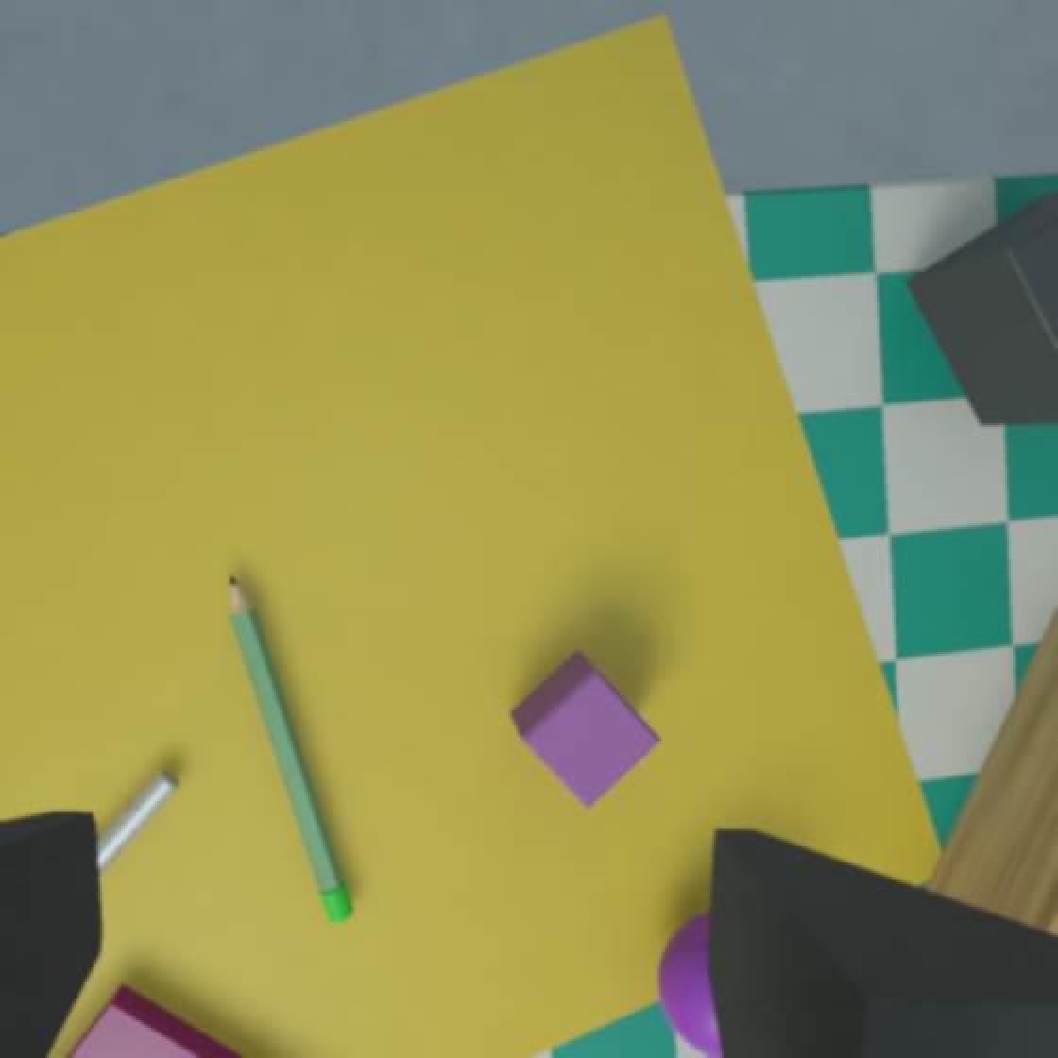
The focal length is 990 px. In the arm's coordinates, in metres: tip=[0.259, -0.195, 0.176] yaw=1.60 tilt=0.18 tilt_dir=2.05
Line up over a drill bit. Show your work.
Drill bit: pixel (135, 817)
Going straight down, the gripper lands at: (392, 614)
Error right in the image ≈ -0.075 m
Error up in the image ≈ -0.060 m
Image right, in the arm's axes = (cos(yaw), sin(yaw)) = (cos(1.60), sin(1.60)) = (-0.029, 1.000)
Image up, in the arm's axes = (-sin(yaw), cos(yaw)) = (-1.000, -0.029)
Move = error right · image right + error up · image up = -0.075 · (-0.029, 1.000) + (-0.060) · (-1.000, -0.029) = (0.062, -0.073) m
New position = tip + move = (0.259, -0.195) + (0.062, -0.073) = (0.321, -0.268) m
Length of the move = √(0.062² + (-0.073)²) = 0.096 m
Lined up before moving (within 0.02 m)? 0.096 ≥ 0.02, so no
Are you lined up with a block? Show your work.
Block: pixel (582, 728)
Going straight down, the gripper lands at: (392, 614)
Error right in the image ≈ 0.055 m
Error up in the image ≈ -0.029 m
Image right, in the arm's axes = (cos(yaw), sin(yaw)) = (cos(1.60), sin(1.60)) = (-0.029, 1.000)
Image up, in the arm's axes = (-sin(yaw), cos(yaw)) = (-1.000, -0.029)
Move = error right · image right + error up · image up = 0.055 · (-0.029, 1.000) + (-0.029) · (-1.000, -0.029) = (0.027, 0.056) m
New position = tip + move = (0.259, -0.195) + (0.027, 0.056) = (0.286, -0.139) m
Length of the move = √(0.027² + 0.056²) = 0.062 m
Lined up (within 0.02 m)? 0.062 ≥ 0.02, so no
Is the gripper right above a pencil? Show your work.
Pencil: pixel (290, 756)
Going straight down, the gripper lands at: (392, 614)
Error right in the image ≈ -0.030 m
Error up in the image ≈ -0.042 m
Image right, in the arm's axes = (cos(yaw), sin(yaw)) = (cos(1.60), sin(1.60)) = (-0.029, 1.000)
Image up, in the arm's axes = (-sin(yaw), cos(yaw)) = (-1.000, -0.029)
Move = error right · image right + error up · image up = -0.030 · (-0.029, 1.000) + (-0.042) · (-1.000, -0.029) = (0.043, -0.029) m
New position = tip + move = (0.259, -0.195) + (0.043, -0.029) = (0.302, -0.224) m
Length of the move = √(0.043² + (-0.029)²) = 0.052 m
Lined up (within 0.02 m)? 0.052 ≥ 0.02, so no
